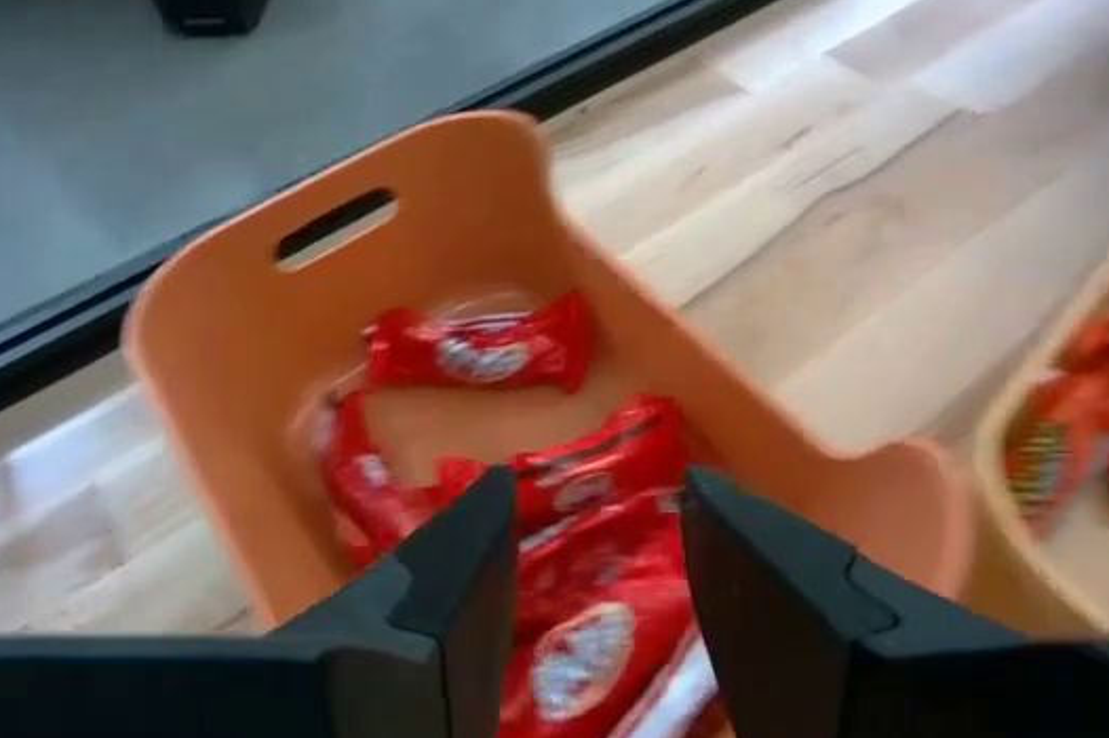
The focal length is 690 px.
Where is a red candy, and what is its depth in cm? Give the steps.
Position in the image: (507, 348)
Edges: (365, 341), (591, 341)
Apparent span = 591 - 365 = 226 px
True span: about 8.5 cm
Distance from the camera = focal length * true span / apparent span = 690 * 8.5 / 226 = 26.0 cm
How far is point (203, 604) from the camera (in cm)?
22.9
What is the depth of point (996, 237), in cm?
29.0
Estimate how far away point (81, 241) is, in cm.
155.4
